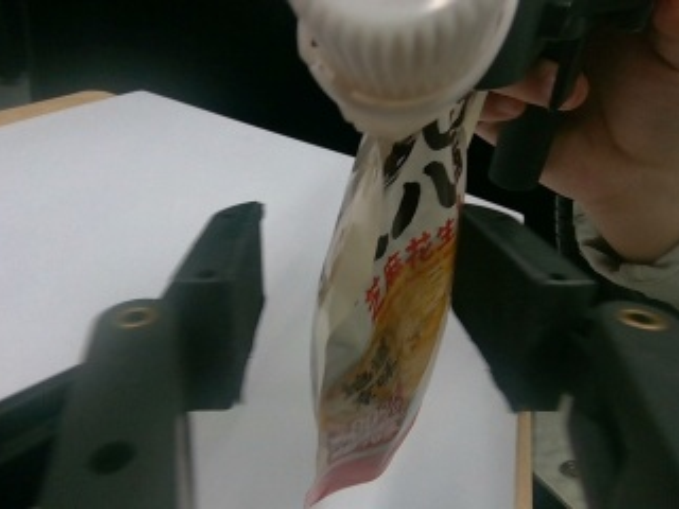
When the spot at pixel 279,191 and the pouch at 389,319 are compared by distance to the camera, the closer is the pouch at 389,319.
When the spot at pixel 408,308 and the spot at pixel 497,162 are compared by distance to the camera, the closer is the spot at pixel 408,308.
When the spot at pixel 444,60 and the spot at pixel 209,126 are compared by distance to the camera, the closer is the spot at pixel 444,60.
When the spot at pixel 429,478 and the spot at pixel 281,266 are compared by distance to the camera, the closer is the spot at pixel 429,478.
